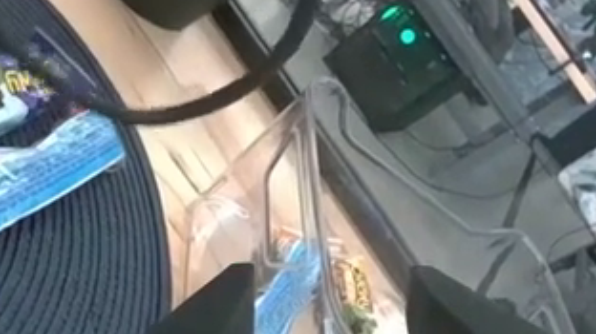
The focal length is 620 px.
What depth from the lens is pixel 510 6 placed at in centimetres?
284.0

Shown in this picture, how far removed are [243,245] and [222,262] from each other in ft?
0.082

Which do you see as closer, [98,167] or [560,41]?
[98,167]

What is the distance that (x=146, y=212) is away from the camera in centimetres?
33.2

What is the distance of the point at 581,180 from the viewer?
3975 millimetres

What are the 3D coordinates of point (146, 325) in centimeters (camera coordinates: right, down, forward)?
(-7.3, 7.6, 29.2)

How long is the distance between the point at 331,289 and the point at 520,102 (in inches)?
110.55

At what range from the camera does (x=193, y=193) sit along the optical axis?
37.5cm

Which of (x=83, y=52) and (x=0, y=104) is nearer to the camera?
(x=0, y=104)

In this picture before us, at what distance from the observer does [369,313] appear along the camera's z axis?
395 mm

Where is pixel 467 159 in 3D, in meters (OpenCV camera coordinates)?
(0.877, -0.037, 3.272)

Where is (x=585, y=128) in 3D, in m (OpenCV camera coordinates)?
(1.762, -0.232, 3.876)

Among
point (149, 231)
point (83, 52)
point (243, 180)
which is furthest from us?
point (243, 180)

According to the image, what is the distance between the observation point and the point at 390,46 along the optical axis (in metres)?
2.846

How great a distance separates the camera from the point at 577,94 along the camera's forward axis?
2.792m

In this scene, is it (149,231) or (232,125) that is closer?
(149,231)

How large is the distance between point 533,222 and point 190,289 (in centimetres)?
390.2

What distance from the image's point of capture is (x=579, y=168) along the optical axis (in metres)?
3.969

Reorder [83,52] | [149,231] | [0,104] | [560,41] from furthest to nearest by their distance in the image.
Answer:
[560,41], [83,52], [149,231], [0,104]

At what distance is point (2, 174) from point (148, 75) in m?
0.164

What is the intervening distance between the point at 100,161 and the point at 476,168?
10.600ft

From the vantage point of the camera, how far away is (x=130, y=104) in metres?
0.375

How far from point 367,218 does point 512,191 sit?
11.955ft
